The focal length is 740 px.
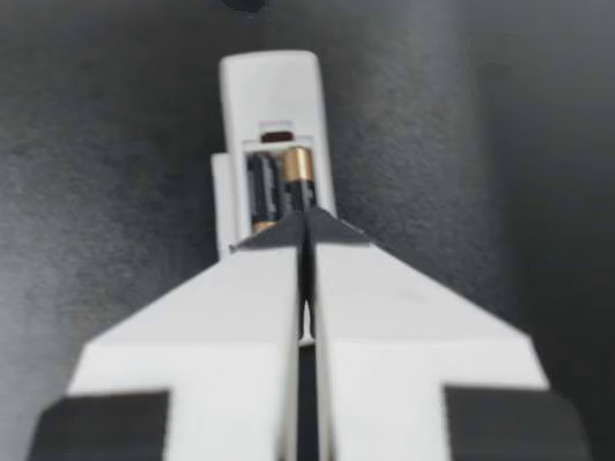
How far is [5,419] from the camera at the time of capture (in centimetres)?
30.6

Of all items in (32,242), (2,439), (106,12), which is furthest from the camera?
(106,12)

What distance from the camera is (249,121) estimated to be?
335 mm

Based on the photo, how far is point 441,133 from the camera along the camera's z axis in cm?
36.4

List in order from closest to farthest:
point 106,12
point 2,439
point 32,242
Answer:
point 2,439 < point 32,242 < point 106,12

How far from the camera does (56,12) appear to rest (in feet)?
1.264

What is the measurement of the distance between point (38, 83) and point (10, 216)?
2.87 inches

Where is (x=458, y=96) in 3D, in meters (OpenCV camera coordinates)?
(0.076, -0.067, 0.372)

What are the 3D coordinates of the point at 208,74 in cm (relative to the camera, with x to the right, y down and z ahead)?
(-5.0, -7.9, 37.3)

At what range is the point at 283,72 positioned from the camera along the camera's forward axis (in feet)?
1.130

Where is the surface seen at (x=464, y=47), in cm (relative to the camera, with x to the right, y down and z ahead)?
(8.1, -9.4, 38.4)

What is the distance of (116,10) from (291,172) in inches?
5.58

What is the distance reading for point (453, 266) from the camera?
0.338 meters

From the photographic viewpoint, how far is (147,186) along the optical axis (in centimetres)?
34.9

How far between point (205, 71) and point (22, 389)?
0.176m

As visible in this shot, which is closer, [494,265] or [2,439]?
[2,439]

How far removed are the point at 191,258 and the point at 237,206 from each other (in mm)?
34

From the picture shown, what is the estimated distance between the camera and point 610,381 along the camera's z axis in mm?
319

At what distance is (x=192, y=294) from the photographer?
83mm

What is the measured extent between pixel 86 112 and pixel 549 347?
0.245 m

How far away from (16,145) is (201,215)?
0.099 meters

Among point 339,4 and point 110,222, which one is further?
point 339,4

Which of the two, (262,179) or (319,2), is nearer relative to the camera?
(262,179)
